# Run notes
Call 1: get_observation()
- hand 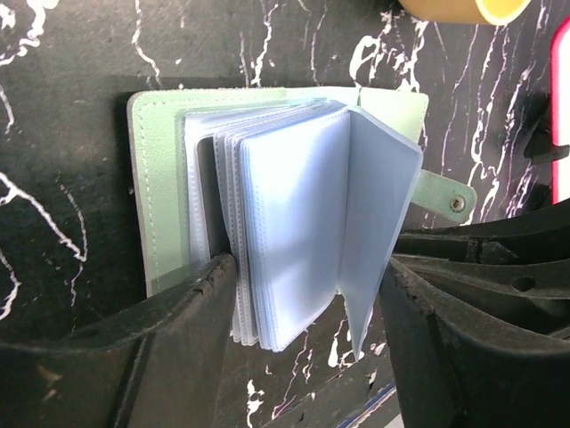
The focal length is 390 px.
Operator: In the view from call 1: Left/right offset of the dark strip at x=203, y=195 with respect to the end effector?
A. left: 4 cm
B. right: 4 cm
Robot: A
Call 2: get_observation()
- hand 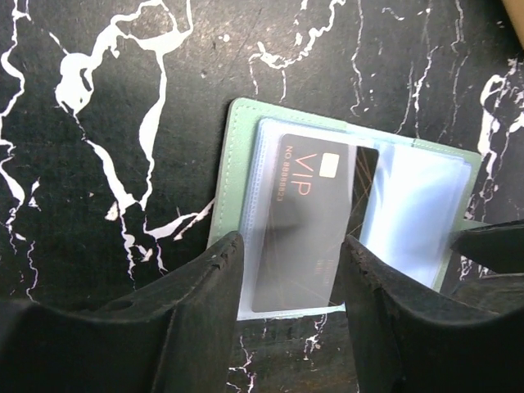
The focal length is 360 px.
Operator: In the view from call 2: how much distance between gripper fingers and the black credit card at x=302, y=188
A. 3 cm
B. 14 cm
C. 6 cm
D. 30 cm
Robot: A
